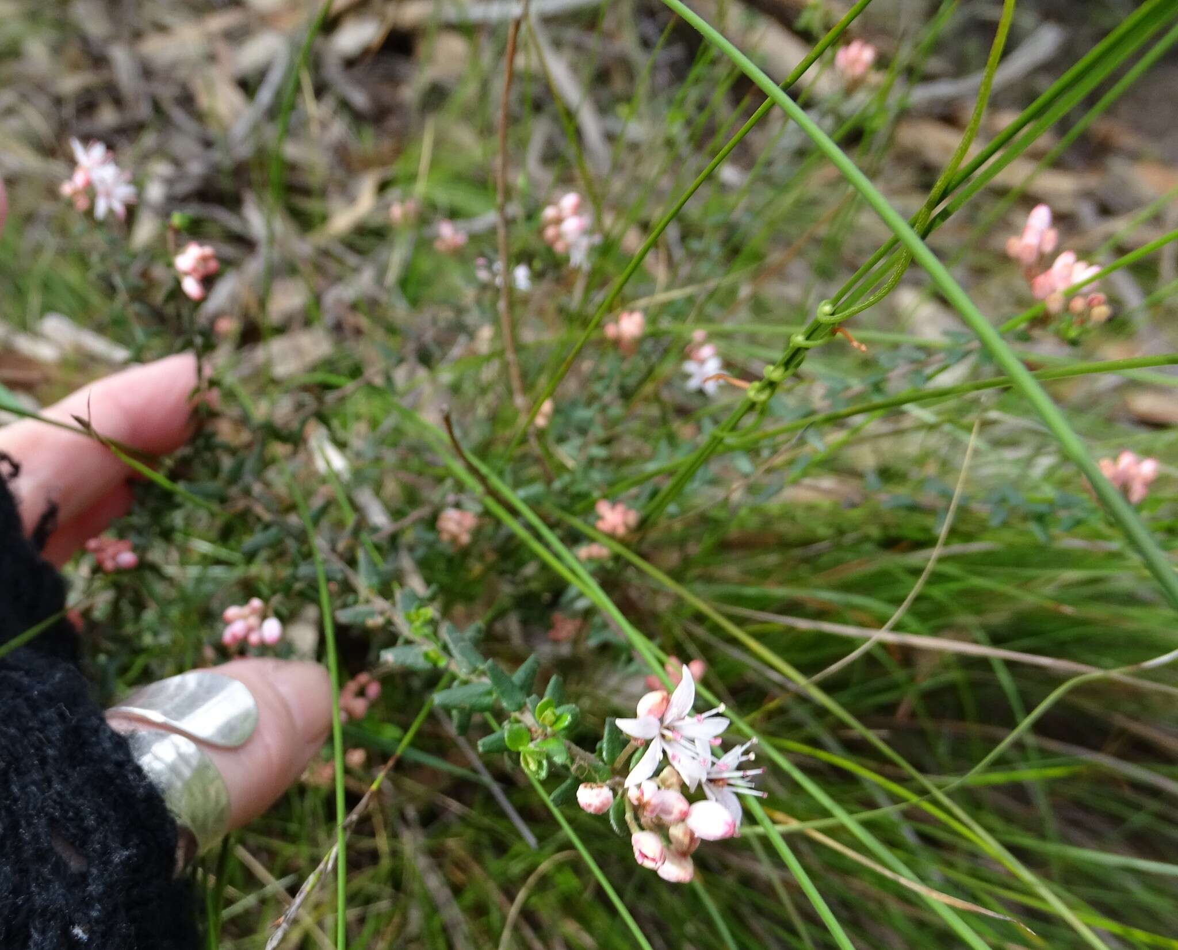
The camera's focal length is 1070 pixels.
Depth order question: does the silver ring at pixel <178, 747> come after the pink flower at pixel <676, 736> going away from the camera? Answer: Yep
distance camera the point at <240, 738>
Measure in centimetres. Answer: 14.1 centimetres
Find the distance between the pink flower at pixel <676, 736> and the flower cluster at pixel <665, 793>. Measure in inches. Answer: 0.3 inches
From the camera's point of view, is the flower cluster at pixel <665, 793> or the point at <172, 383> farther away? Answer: The point at <172, 383>
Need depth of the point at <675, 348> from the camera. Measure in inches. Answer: 7.8 inches
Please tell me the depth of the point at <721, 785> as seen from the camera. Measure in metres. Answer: 0.120 metres
